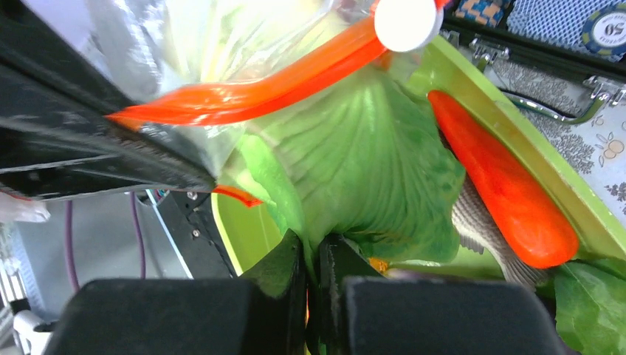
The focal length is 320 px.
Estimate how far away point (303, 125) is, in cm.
11.2
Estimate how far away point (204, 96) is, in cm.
11.1
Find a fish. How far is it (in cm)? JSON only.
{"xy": [473, 222], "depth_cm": 27.9}
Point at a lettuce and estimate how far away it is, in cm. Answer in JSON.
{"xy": [369, 170], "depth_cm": 11.7}
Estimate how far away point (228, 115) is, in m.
0.110
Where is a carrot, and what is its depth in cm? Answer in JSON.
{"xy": [506, 192], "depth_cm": 25.7}
